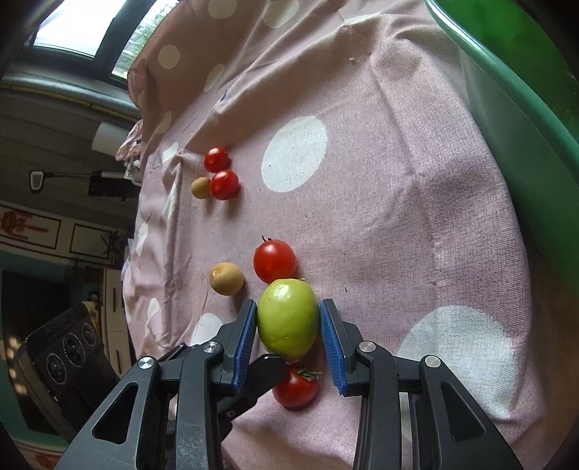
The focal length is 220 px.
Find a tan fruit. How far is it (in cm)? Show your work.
Position in the image: (226, 278)
Endpoints: (209, 278), (244, 278)
Apparent size = 244 - 209 = 35 px
Actual size: about 2.8 cm
Distance from the camera = focal length * actual size / apparent size = 220 * 2.8 / 35 = 17.6 cm
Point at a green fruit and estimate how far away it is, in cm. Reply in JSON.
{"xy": [288, 315], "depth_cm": 10.6}
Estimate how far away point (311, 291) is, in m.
0.12
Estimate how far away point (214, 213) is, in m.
0.23
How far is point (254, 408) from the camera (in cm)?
11.5
